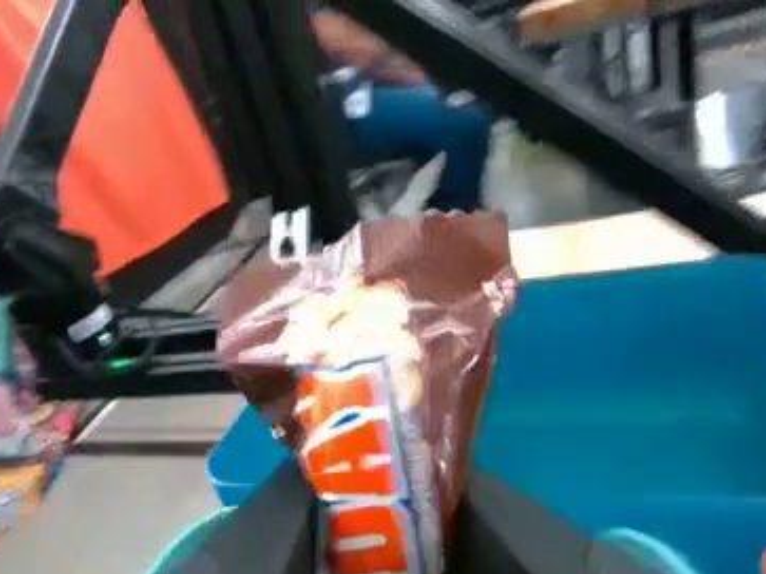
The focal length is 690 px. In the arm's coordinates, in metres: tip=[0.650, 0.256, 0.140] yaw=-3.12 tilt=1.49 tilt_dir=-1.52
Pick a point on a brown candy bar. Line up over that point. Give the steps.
Brown candy bar: pixel (374, 456)
Spot straight below the gripper: (367, 493)
Error right in the picture ≈ 0.005 m
Error up in the picture ≈ -0.019 m (as if seen from straight overhead; perspective puts the point's pixel above the landing spot)
Picture right, in the arm's axes = (cos(yaw), sin(yaw)) = (cos(-3.12), sin(-3.12)) = (-1.000, -0.022)
Picture up, in the arm's axes = (-sin(yaw), cos(yaw)) = (0.022, -1.000)
Move = error right · picture right + error up · picture up = 0.005 · (-1.000, -0.022) + (-0.019) · (0.022, -1.000) = (-0.005, 0.019) m
Target = tip + move = (0.650, 0.256) + (-0.005, 0.019) = (0.645, 0.275) m
Distance to move = √((-0.005)² + 0.019²) = 0.01965 m
Lined up before moving (within 0.02 m)? 0.01965 < 0.02, so yes
